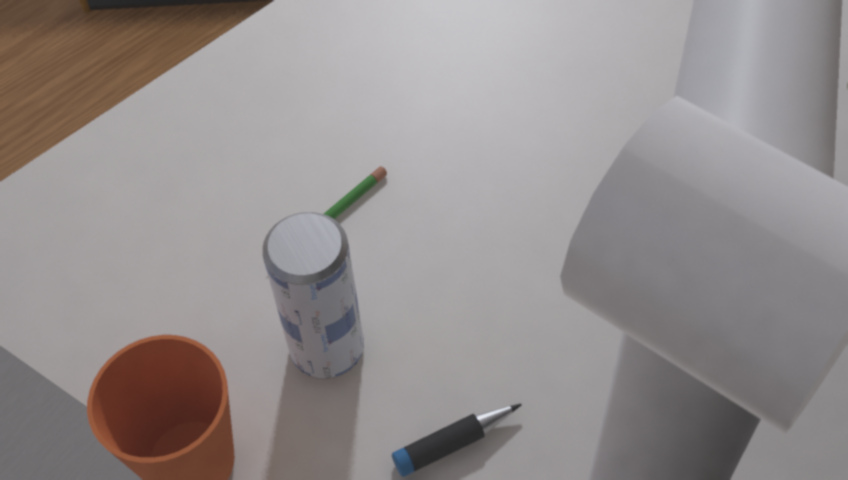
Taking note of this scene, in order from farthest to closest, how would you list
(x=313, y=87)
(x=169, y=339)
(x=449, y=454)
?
(x=313, y=87) > (x=449, y=454) > (x=169, y=339)

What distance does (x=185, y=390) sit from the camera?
0.744 metres

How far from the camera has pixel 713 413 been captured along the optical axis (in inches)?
13.29

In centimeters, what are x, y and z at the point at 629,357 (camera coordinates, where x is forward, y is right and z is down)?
(34.9, 6.3, 3.6)

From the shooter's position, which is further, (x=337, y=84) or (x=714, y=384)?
(x=337, y=84)

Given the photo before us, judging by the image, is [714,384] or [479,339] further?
[479,339]

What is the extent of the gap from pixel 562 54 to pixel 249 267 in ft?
1.050

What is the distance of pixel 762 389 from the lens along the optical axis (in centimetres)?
28.9

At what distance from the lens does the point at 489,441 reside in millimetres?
765

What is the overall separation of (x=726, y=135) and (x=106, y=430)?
49.5 centimetres

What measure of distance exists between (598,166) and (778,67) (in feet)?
1.817

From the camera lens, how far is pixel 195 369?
72.1 cm

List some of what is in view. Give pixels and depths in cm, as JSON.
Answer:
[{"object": "can", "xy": [315, 293], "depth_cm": 69.6}]

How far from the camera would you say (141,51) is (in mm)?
2206

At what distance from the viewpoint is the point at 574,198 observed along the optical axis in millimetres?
872

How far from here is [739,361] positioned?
0.947ft

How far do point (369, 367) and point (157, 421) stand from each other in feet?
0.486

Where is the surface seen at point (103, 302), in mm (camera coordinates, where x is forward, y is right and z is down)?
(835, -234, 46)
